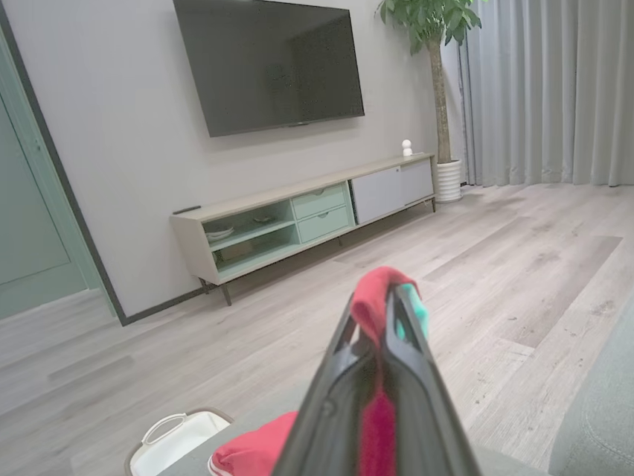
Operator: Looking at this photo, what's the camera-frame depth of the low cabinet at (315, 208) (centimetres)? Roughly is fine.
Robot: 236
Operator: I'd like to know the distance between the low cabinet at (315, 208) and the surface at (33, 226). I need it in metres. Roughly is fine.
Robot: 1.92
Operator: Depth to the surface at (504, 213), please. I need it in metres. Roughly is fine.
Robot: 2.66
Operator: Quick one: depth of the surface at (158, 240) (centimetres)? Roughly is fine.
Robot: 220
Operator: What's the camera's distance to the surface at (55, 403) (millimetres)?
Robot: 1543
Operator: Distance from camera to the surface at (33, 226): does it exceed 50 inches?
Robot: yes
